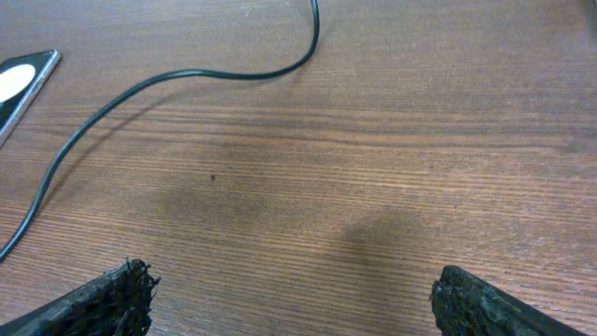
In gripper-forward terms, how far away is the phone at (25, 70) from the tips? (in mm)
254 mm
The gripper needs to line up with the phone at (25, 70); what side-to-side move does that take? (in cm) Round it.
left by 29 cm
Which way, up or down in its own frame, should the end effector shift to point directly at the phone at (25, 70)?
up
